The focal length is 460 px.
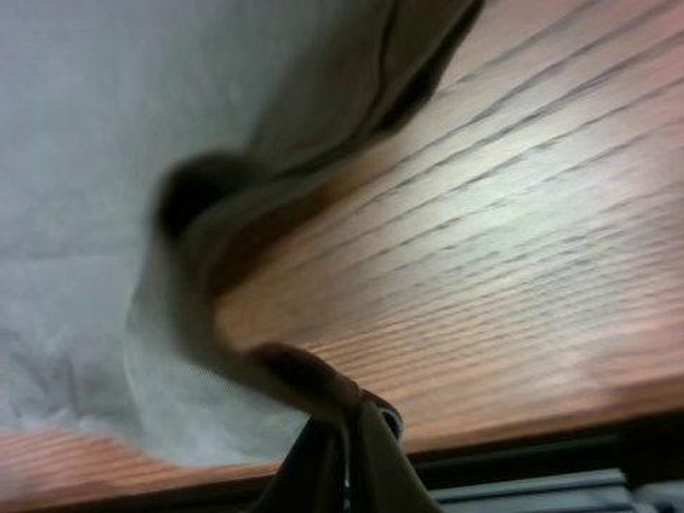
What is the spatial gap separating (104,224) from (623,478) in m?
0.213

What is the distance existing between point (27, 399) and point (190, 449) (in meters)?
0.095

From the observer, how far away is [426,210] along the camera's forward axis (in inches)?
5.46

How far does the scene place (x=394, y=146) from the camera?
0.420ft

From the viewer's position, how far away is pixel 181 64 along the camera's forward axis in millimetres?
124

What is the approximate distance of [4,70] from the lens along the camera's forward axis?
0.439ft

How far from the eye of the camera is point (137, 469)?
0.285m

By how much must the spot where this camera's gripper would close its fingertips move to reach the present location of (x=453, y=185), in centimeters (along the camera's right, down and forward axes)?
(3.2, -5.5, 3.7)

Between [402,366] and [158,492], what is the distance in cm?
21.5

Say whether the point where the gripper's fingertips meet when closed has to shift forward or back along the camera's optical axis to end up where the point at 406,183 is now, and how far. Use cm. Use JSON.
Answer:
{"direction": "forward", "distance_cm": 3.9}

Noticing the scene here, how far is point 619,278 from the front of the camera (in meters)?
0.142

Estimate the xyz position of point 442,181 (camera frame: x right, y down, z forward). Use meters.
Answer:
(0.029, -0.021, 0.132)

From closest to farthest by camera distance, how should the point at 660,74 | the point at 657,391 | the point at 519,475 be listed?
the point at 660,74, the point at 657,391, the point at 519,475

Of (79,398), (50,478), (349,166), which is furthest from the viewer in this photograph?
(50,478)

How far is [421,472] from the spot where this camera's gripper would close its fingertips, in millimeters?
148

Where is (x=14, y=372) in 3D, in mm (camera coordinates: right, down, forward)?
(-172, 61, 243)

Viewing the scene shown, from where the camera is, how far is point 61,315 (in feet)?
0.678

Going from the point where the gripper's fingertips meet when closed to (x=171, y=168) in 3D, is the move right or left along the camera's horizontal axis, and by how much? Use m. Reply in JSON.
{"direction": "left", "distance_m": 0.054}

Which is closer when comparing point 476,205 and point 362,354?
point 476,205

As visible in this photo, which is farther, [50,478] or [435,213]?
[50,478]

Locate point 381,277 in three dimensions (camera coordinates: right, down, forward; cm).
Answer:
(1.3, 0.7, 15.7)

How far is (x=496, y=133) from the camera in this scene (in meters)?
0.121

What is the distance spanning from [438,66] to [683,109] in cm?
6.0

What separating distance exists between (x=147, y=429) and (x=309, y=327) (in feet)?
0.448

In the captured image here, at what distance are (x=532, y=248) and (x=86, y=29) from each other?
14.0 cm

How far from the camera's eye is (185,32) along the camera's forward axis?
0.118 meters

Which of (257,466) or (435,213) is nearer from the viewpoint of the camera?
(435,213)
